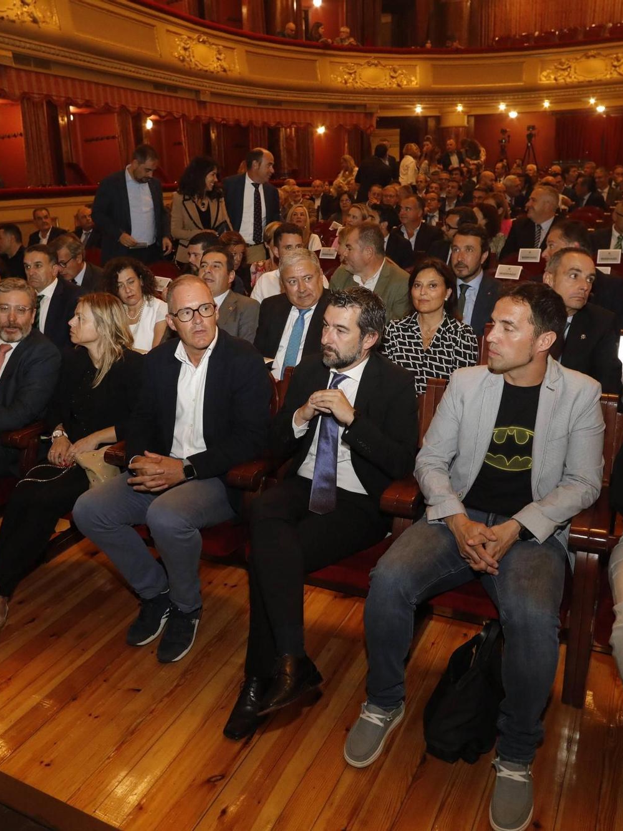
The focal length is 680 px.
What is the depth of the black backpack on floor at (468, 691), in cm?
186.8
